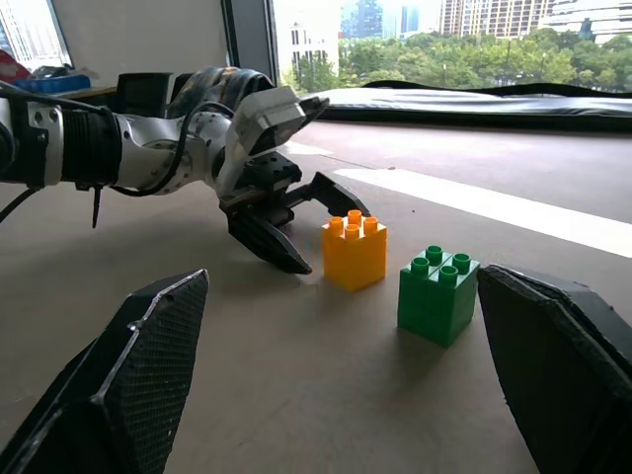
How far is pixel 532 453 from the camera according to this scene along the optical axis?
0.075 m

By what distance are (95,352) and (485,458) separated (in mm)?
146

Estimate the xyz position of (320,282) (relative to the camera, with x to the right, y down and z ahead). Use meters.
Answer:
(0.007, 0.031, 0.264)

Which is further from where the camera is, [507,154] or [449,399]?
[507,154]

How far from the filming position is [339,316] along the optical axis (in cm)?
23.3

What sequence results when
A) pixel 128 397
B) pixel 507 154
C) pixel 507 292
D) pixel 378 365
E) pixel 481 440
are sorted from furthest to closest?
1. pixel 507 154
2. pixel 378 365
3. pixel 481 440
4. pixel 507 292
5. pixel 128 397

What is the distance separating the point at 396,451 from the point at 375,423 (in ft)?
0.049

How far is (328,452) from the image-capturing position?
0.515ft

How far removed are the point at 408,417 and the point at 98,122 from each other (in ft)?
0.946

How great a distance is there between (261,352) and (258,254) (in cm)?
9.3

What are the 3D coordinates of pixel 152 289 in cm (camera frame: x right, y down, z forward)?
(-3.2, 1.1, 7.9)

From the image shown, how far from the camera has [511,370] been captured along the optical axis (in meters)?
0.082

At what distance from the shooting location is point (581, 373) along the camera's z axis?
6.2cm

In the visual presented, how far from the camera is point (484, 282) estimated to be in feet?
0.319

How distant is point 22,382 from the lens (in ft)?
0.665

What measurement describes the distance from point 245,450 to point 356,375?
61 millimetres

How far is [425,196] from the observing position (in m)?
0.386

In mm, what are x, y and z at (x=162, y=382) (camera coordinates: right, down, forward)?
(-28, 27, 73)

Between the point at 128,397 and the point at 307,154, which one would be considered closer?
the point at 128,397

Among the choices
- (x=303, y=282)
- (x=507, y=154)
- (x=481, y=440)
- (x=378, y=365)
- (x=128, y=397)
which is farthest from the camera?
(x=507, y=154)

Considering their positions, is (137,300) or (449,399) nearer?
(137,300)

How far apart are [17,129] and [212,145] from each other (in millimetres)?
131

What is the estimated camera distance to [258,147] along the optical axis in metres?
0.280
